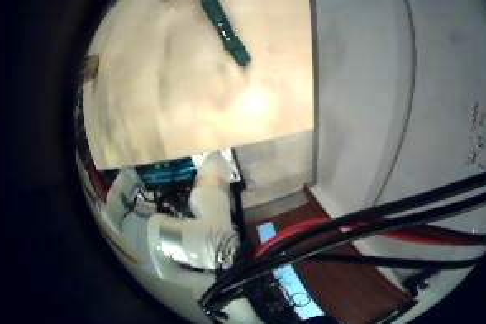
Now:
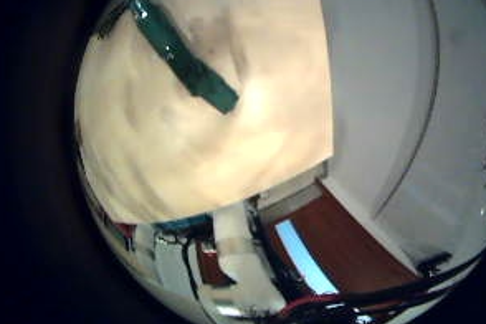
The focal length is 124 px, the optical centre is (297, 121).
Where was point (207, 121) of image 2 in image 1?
[227, 72]
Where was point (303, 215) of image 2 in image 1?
[287, 220]
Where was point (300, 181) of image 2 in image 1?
[288, 185]
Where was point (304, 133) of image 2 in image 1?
[290, 99]
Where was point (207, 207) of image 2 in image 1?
[200, 148]
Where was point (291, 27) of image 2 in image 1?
[289, 28]
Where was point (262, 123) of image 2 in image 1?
[261, 82]
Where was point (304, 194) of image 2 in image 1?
[291, 200]
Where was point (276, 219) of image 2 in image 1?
[259, 219]
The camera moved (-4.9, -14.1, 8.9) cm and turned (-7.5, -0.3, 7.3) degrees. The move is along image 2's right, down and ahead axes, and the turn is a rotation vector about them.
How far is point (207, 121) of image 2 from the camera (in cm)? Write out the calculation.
In image 1: (227, 72)
Lens distortion: too large to triangulate
Depth by eye ≈ 18.0 cm
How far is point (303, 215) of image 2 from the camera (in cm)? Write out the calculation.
In image 1: (287, 220)
Lens distortion: too large to triangulate
Depth by eye ≈ 130.9 cm
